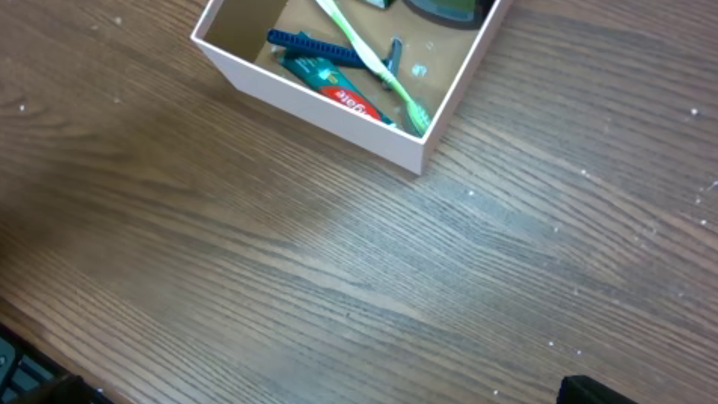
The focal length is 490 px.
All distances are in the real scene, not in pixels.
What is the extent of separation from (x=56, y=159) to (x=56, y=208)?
0.163 ft

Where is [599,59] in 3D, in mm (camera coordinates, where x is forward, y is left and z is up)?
(422, -194, 116)

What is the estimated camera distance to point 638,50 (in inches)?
16.52

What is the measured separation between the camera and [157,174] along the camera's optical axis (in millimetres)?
444

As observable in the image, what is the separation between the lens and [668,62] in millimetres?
415

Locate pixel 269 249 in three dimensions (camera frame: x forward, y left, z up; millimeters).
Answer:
(423, 79, -42)

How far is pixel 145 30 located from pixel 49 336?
0.310 meters

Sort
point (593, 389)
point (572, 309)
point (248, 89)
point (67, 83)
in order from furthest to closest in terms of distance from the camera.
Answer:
point (67, 83)
point (248, 89)
point (572, 309)
point (593, 389)

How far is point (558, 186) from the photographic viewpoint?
1.339 feet

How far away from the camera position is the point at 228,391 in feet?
1.333

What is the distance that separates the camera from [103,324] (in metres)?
0.426

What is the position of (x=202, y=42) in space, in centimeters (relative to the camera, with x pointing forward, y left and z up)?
(34.5, 11.2, 11.4)

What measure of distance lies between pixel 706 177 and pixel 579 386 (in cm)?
38.8

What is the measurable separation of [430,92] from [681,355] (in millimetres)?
278

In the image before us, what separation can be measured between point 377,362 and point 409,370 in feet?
0.085

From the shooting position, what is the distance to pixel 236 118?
1.459 feet

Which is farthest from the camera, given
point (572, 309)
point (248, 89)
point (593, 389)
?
point (248, 89)

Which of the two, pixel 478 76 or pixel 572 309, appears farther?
pixel 478 76

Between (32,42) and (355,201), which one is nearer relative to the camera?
(355,201)

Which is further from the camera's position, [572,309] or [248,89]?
[248,89]

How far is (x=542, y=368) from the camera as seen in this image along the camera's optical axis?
0.387m

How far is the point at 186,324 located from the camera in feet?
1.374

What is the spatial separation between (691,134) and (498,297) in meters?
0.195
